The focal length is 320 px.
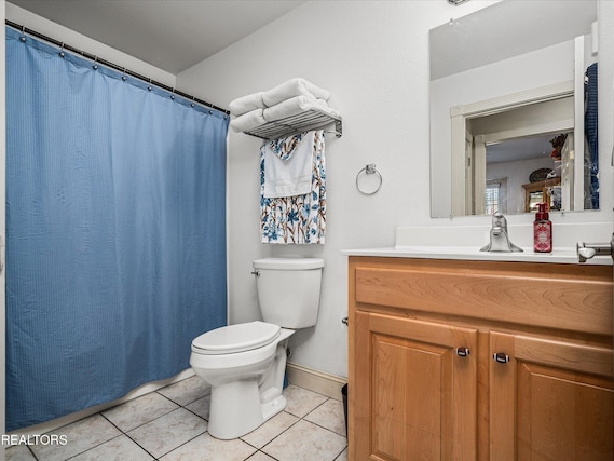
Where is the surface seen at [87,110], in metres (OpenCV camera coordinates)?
(-1.13, -0.62, 1.70)

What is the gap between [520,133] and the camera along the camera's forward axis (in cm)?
131

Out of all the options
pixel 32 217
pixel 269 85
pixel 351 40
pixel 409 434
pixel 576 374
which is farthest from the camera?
pixel 269 85

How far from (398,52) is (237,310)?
75.1 inches

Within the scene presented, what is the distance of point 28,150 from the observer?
1.51 metres

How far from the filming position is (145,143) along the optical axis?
1938 mm

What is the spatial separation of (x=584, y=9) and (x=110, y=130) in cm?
221

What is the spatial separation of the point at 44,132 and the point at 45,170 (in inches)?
7.0

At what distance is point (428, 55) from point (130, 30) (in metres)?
1.98

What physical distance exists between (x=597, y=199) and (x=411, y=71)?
953 millimetres

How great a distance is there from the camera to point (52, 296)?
1555 millimetres

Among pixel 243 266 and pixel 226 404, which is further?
pixel 243 266

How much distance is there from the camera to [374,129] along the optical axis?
5.56 feet

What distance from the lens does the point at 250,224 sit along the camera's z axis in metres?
2.29

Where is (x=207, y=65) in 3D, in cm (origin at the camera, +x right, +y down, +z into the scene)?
(-78, -129, 256)

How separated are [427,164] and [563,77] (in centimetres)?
58

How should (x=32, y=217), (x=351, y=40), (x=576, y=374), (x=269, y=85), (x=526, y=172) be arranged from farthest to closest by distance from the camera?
1. (x=269, y=85)
2. (x=351, y=40)
3. (x=32, y=217)
4. (x=526, y=172)
5. (x=576, y=374)

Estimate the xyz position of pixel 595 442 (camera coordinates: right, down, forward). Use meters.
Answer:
(0.71, 0.52, 0.78)

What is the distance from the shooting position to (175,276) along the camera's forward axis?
80.7 inches

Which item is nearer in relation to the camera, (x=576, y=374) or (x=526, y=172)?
(x=576, y=374)

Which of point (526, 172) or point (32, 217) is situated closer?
point (526, 172)

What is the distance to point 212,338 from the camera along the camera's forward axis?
1.58m

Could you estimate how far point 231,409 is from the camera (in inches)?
59.4
